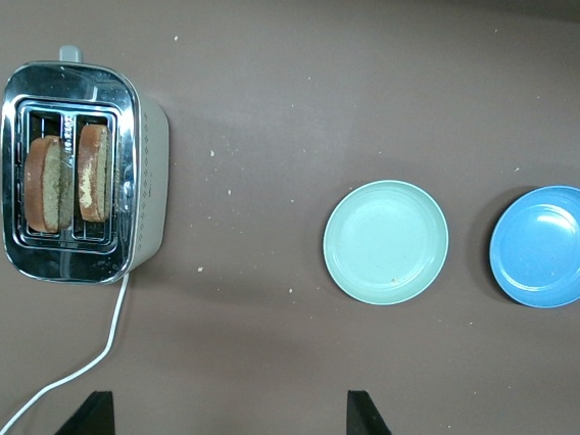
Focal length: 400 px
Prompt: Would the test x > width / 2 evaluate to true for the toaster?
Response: No.

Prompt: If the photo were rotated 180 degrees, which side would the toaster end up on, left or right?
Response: Right.

